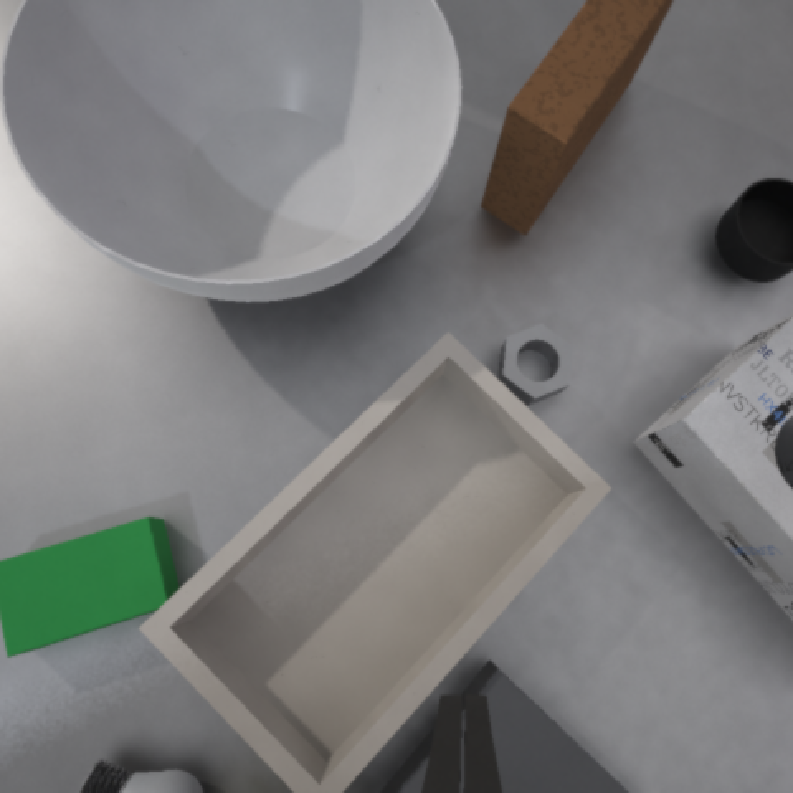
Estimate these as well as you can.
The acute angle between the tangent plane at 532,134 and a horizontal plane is 89 deg.
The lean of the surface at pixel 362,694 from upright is 90 deg.
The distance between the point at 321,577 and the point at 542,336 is 0.119 m.
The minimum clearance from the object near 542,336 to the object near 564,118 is 0.042 m.
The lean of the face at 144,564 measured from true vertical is 90 deg.
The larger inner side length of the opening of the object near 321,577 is 0.122 m.
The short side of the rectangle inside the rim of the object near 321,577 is 0.065 m.
